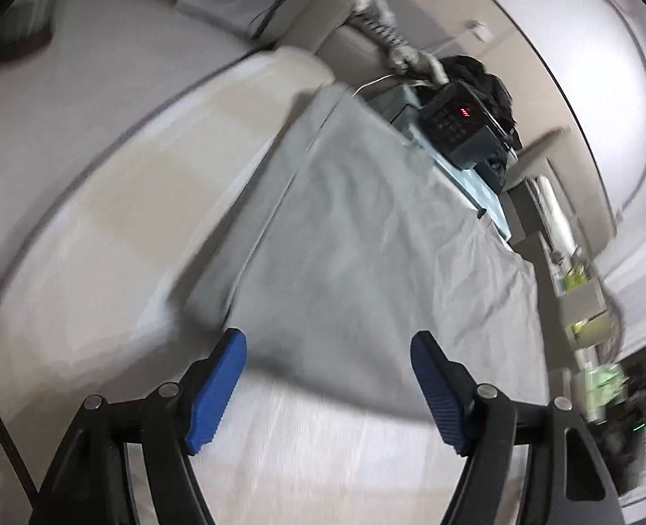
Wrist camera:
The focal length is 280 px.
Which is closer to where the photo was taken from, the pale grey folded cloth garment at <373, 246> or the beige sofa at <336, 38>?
The pale grey folded cloth garment.
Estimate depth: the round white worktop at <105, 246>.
5.2 inches.
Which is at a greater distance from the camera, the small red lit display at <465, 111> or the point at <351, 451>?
The small red lit display at <465, 111>.
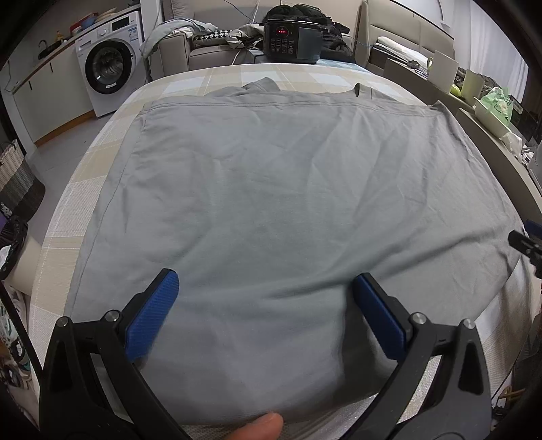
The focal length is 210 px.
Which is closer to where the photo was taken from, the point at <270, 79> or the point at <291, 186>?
The point at <291, 186>.
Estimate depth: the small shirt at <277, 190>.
6.1 inches.
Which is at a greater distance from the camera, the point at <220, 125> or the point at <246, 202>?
The point at <220, 125>.
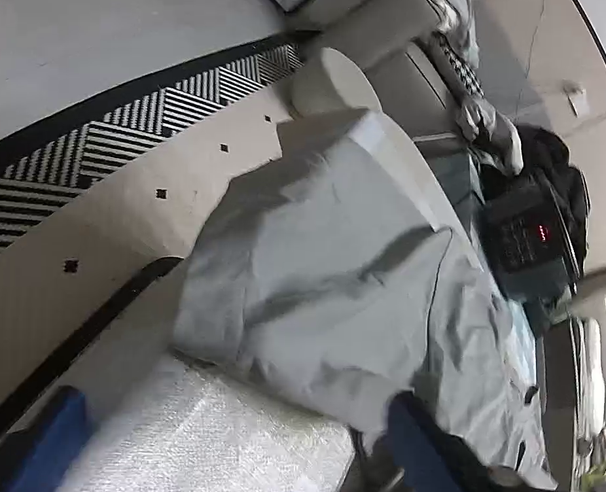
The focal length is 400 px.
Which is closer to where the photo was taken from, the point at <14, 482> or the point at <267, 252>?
The point at <14, 482>.
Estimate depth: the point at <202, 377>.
5.4 inches.
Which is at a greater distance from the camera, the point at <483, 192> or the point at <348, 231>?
The point at <483, 192>.
